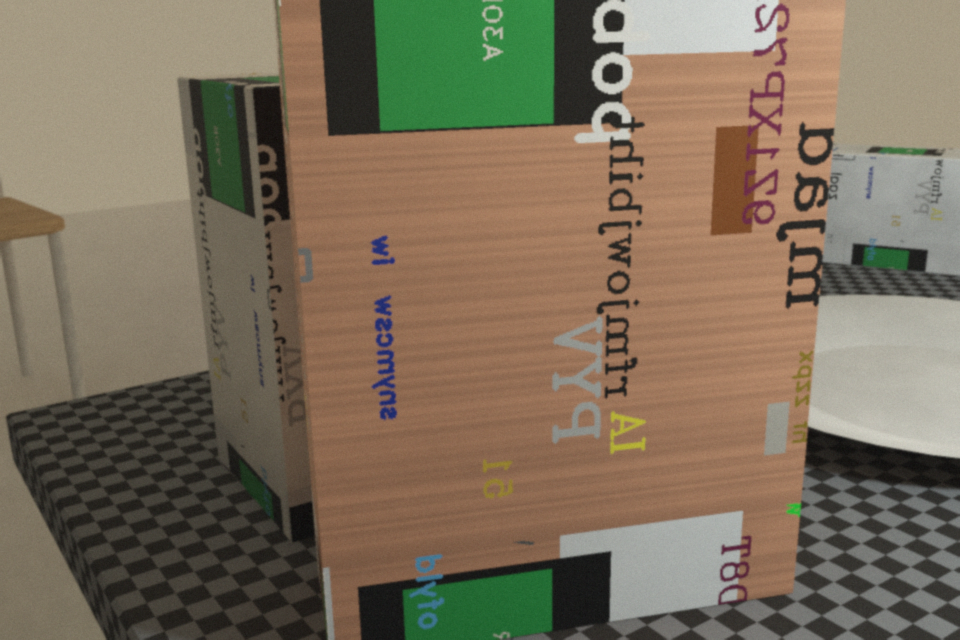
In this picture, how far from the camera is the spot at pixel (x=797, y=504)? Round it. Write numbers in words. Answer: thirty-three centimetres
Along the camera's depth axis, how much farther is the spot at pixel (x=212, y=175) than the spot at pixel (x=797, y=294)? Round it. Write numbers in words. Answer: eight centimetres
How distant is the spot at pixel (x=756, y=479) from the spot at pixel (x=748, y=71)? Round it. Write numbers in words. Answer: thirteen centimetres
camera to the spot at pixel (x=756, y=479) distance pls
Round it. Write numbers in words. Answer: thirty-two centimetres
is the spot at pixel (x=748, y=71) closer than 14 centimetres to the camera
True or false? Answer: false
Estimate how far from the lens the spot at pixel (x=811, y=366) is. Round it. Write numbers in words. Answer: thirty-one centimetres
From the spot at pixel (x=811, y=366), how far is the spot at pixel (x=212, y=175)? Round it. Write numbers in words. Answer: twenty-four centimetres
